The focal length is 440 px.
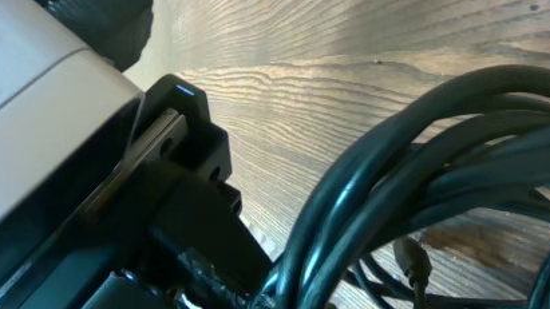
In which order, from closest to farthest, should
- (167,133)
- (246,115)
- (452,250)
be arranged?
(167,133)
(452,250)
(246,115)

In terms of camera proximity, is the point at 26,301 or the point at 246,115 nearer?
the point at 26,301

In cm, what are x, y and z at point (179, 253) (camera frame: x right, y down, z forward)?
(-2.3, 2.5, 11.0)

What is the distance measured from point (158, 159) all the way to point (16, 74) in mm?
70

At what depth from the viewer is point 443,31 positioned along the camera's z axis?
7.83 inches

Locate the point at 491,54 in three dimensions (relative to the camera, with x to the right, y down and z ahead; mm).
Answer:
(90, -42, 174)

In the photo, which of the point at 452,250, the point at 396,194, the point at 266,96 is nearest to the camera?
the point at 396,194

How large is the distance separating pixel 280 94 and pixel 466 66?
0.683 ft

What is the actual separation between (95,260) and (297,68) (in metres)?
0.27

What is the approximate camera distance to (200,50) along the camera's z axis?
0.65 metres

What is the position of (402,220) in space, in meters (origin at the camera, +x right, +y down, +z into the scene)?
(0.025, 0.013, 0.083)

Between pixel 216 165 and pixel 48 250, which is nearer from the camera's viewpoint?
pixel 48 250

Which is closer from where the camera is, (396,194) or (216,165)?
(396,194)

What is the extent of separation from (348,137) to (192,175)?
17.5 centimetres

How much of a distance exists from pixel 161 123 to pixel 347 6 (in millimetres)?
185

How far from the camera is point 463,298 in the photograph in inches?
7.06

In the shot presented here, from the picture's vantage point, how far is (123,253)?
0.352 ft

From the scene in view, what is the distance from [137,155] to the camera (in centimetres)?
12.5

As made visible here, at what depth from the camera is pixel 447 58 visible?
19.7 centimetres

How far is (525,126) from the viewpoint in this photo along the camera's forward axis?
0.09m

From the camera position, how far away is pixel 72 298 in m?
0.10

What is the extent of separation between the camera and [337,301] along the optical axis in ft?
0.98

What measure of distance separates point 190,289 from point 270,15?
32.1 cm
